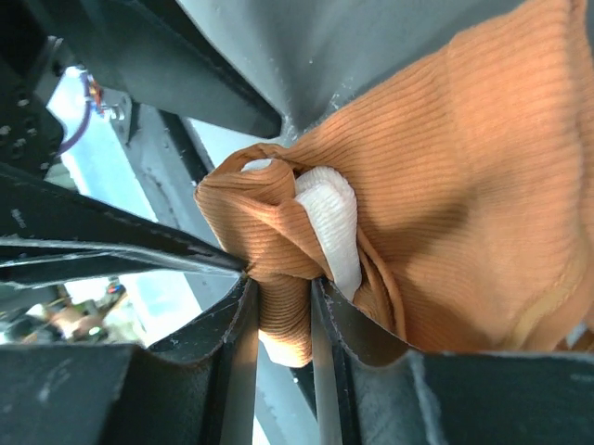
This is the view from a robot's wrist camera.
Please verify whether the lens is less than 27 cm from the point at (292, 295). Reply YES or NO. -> YES
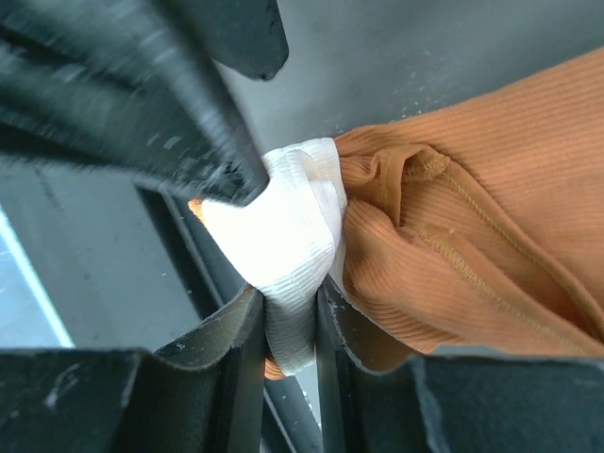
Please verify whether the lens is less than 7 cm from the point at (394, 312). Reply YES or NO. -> NO
